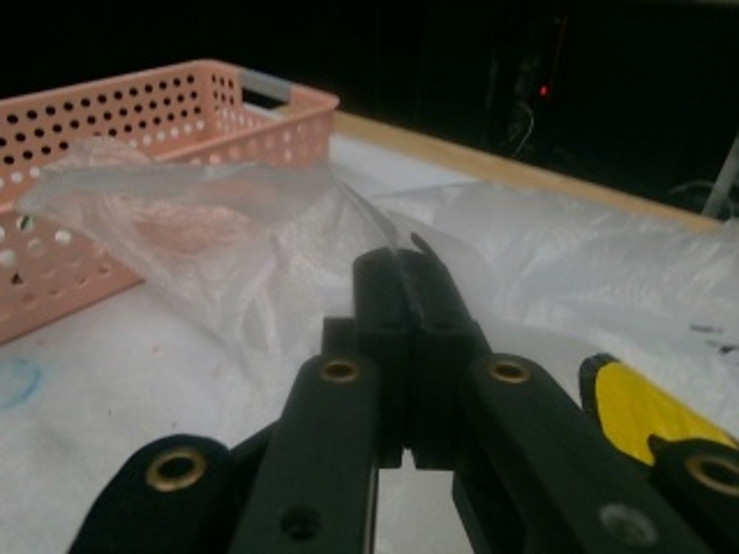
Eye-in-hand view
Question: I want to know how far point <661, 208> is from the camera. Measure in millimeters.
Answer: 439 mm

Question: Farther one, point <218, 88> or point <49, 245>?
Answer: point <218, 88>

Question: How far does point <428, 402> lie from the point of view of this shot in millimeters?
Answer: 78 mm

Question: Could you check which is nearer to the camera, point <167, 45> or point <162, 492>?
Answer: point <162, 492>

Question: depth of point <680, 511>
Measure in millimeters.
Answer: 54 mm

